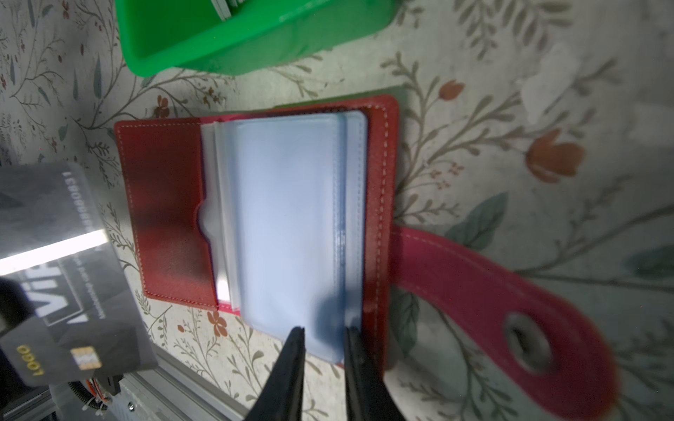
(1) With sorted(objs, key=lambda o: o.x), would the red card holder at (158, 145) appear after or before a detection at the image's centre column?
Solution: before
(2) Relative to the green tray at (171, 32), is the camera's pointing error a leftward one?
Solution: no
